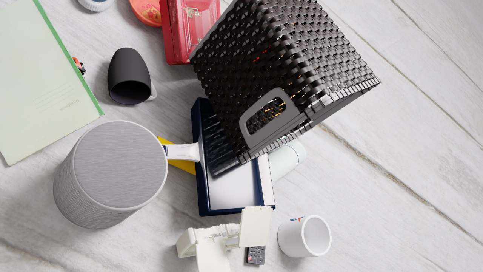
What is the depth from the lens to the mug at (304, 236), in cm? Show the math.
Edges: (277, 236), (331, 236)
Physical size across the view ≈ 13.0 cm
Apparent size = 331 − 277 = 54 px
Focal length ≈ 350 px
Depth = focal length × physical size / apparent size = 350 × 13.0 / 54 = 84.3 cm
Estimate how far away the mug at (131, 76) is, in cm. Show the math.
Edges: (130, 47), (130, 105)
Physical size across the view ≈ 12.1 cm
Apparent size = 105 − 47 = 58 px
Depth = focal length × physical size / apparent size = 350 × 12.1 / 58 = 73.0 cm
